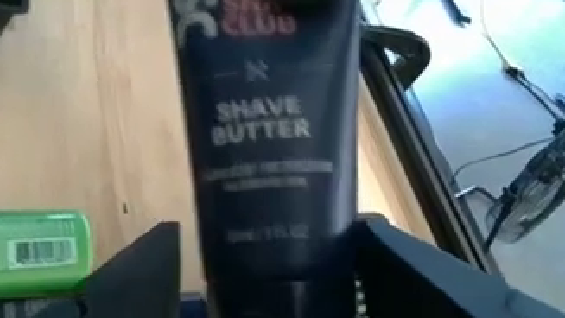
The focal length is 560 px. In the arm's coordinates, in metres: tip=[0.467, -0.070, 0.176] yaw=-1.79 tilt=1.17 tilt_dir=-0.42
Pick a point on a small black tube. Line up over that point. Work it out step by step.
Small black tube: pixel (266, 56)
Where the gripper would land: (279, 238)
Gap right in the image: about -0.017 m
Gap up in the image: about 0.013 m
Image right, in the arm's axes = (cos(yaw), sin(yaw)) = (cos(-1.79), sin(-1.79)) = (-0.217, -0.976)
Image up, in the arm's axes = (-sin(yaw), cos(yaw)) = (0.976, -0.217)
Move = gap right * image right + gap up * image up = -0.017 * (-0.217, -0.976) + 0.013 * (0.976, -0.217) = (0.016, 0.014) m
Target = tip + move = (0.467, -0.070) + (0.016, 0.014) = (0.483, -0.056) m
Distance to move = sqrt(0.016^2 + 0.014^2) = 0.021 m
Already lined up (within 0.02 m)? 0.021 >= 0.02, so no
